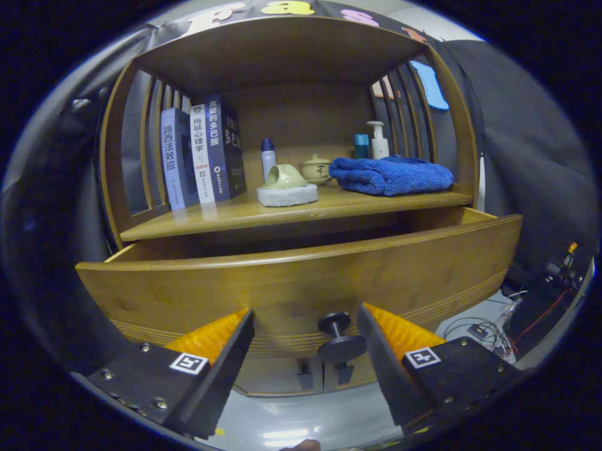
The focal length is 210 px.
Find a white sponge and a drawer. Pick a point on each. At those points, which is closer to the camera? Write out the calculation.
White sponge: at (301, 195), depth ~ 25.8 cm
Drawer: at (417, 262), depth ~ 14.9 cm
Depths: 14.9 < 25.8
Closer to the camera: drawer
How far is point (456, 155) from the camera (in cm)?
63.2
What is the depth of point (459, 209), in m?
0.26
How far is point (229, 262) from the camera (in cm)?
13.5
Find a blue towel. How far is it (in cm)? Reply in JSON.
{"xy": [392, 176], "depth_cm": 24.3}
